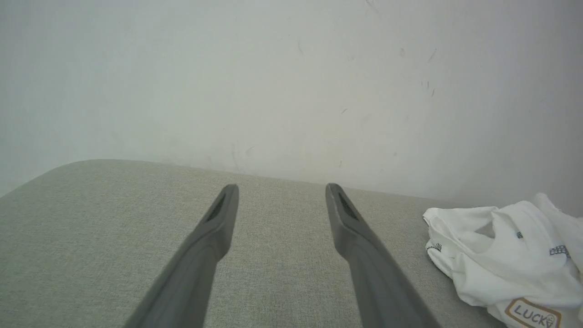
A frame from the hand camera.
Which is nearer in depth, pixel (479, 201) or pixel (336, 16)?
Pixel (336, 16)
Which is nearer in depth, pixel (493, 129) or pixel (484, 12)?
Pixel (484, 12)
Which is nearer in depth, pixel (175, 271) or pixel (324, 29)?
Pixel (175, 271)
